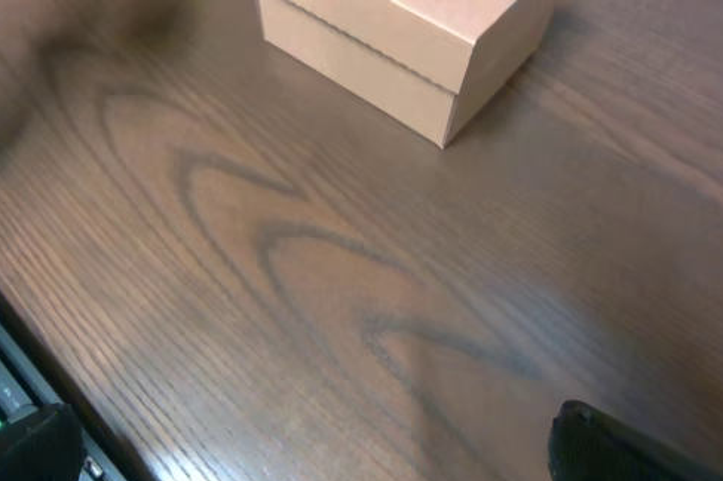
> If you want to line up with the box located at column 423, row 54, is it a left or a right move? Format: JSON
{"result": "right"}
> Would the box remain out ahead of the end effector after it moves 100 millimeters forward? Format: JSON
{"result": true}
